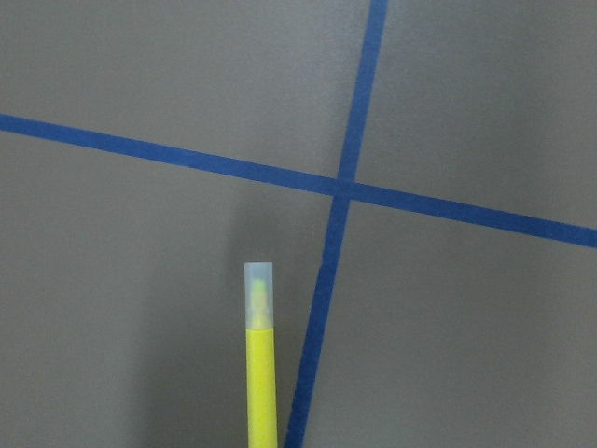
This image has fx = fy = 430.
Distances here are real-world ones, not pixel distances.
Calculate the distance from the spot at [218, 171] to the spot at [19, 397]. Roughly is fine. 18cm
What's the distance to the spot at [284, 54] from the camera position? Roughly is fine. 25cm
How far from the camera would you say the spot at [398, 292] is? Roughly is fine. 24cm
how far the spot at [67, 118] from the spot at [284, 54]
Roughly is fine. 14cm
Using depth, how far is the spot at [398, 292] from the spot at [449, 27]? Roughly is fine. 16cm
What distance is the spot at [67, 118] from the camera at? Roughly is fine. 26cm
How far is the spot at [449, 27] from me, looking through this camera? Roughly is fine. 25cm
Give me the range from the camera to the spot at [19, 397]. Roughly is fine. 25cm
